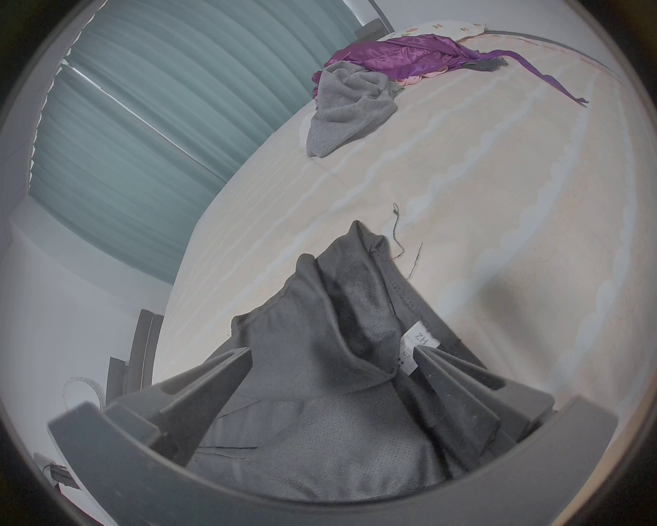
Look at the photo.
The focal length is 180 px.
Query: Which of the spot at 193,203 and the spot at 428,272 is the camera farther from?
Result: the spot at 193,203
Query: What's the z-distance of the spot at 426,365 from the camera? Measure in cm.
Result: about 7.3 cm
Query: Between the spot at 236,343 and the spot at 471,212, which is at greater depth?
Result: the spot at 236,343
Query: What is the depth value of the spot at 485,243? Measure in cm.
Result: about 9.5 cm
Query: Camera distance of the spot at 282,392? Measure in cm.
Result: about 12.2 cm
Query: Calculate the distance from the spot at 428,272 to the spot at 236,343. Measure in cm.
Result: about 20.0 cm
